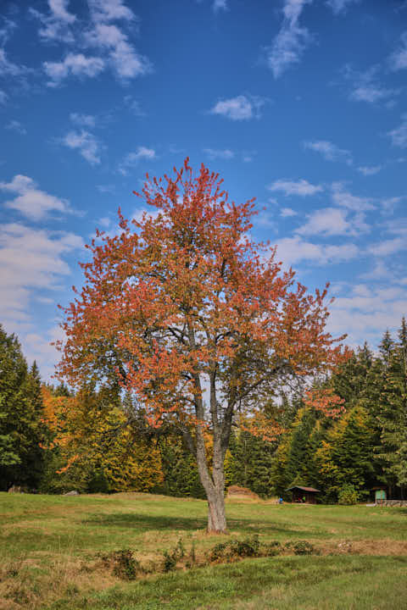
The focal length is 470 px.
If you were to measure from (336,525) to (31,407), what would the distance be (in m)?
32.0

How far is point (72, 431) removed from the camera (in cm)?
1945

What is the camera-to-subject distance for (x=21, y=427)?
4356 cm

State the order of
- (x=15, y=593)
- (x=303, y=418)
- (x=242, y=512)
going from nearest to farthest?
1. (x=15, y=593)
2. (x=242, y=512)
3. (x=303, y=418)

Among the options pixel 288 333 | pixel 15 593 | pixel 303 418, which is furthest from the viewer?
pixel 303 418

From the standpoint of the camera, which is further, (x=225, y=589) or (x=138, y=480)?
(x=138, y=480)

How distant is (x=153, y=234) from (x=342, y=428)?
47.5m

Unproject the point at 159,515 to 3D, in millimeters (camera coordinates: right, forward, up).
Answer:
(-2681, 28562, -12936)

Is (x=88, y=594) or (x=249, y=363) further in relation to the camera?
(x=249, y=363)

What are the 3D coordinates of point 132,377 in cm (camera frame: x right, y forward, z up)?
(-245, 1611, -251)

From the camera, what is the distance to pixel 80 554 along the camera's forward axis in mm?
12703

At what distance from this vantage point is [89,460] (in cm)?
1895

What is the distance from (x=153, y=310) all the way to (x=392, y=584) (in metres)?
11.5

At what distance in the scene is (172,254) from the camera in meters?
19.1

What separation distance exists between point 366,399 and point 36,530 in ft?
179

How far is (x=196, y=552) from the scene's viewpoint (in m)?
12.6

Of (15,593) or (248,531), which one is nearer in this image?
(15,593)

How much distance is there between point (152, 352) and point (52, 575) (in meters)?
8.80

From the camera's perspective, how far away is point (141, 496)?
4481cm

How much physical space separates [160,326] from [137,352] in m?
1.64

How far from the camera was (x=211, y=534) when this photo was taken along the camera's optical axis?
17469mm

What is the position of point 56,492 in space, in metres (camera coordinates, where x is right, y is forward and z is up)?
(-17.86, 56.47, -22.80)

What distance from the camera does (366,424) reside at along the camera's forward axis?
2238 inches
